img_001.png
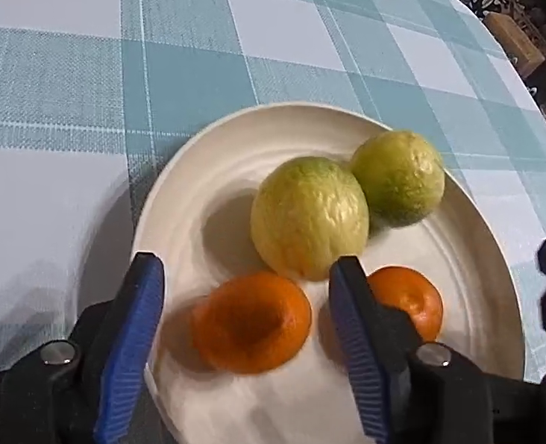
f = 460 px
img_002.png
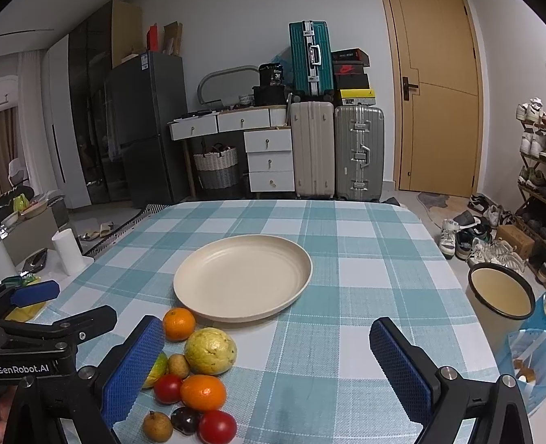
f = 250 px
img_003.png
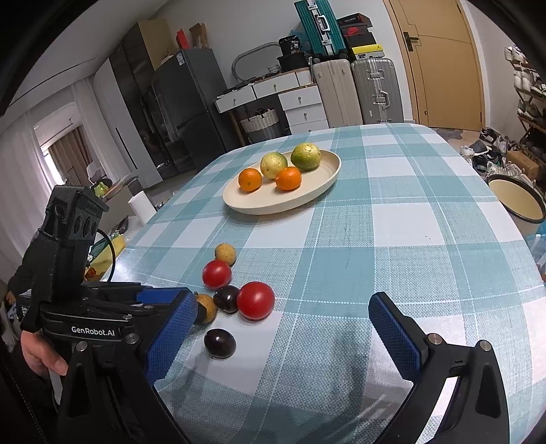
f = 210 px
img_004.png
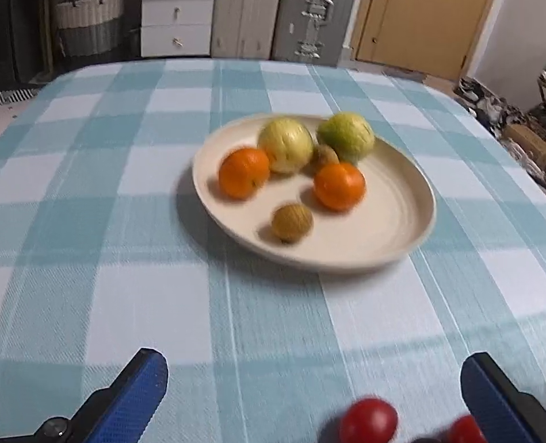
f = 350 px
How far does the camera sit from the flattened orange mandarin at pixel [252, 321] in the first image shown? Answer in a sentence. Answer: Relative to the camera, the flattened orange mandarin at pixel [252, 321] in the first image shown sits at a depth of 0.175 m.
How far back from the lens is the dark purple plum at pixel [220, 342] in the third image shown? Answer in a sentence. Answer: The dark purple plum at pixel [220, 342] in the third image shown is at a depth of 0.158 m.
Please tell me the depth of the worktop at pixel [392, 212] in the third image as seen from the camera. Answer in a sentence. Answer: In camera coordinates, the worktop at pixel [392, 212] in the third image has a depth of 0.249 m.
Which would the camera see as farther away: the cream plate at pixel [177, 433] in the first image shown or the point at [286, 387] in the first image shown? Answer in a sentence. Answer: Of the cream plate at pixel [177, 433] in the first image shown and the point at [286, 387] in the first image shown, the camera is farther from the point at [286, 387] in the first image shown.
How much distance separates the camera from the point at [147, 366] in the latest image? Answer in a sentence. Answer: The z-distance from the camera to the point at [147, 366] in the latest image is 0.092 m.
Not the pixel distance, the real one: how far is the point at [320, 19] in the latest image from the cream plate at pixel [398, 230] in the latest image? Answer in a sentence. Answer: From the point at [320, 19] in the latest image to the cream plate at pixel [398, 230] in the latest image it is 1.980 m.
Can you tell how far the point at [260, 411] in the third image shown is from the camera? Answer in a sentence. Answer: The distance between the lens and the point at [260, 411] in the third image shown is 0.123 m.
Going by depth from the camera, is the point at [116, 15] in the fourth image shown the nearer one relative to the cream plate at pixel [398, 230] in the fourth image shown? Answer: Nope
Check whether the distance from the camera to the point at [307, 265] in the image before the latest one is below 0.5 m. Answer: Yep
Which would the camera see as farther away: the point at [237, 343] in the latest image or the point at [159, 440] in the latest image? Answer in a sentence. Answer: Between the point at [237, 343] in the latest image and the point at [159, 440] in the latest image, the greater distance from the camera belongs to the point at [237, 343] in the latest image.
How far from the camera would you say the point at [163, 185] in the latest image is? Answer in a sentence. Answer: The point at [163, 185] in the latest image is at a depth of 0.350 m.
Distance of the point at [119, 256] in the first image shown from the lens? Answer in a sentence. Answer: Seen from the camera, the point at [119, 256] in the first image shown lies at a depth of 0.212 m.
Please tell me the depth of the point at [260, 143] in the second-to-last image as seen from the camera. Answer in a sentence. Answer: Seen from the camera, the point at [260, 143] in the second-to-last image lies at a depth of 0.711 m.
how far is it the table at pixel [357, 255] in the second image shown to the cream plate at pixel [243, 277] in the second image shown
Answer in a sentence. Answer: The cream plate at pixel [243, 277] in the second image shown lies at a distance from the table at pixel [357, 255] in the second image shown of about 0.216 m.
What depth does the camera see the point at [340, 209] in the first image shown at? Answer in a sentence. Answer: The range from the camera to the point at [340, 209] in the first image shown is 0.208 m.
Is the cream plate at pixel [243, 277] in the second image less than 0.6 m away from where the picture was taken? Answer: Yep
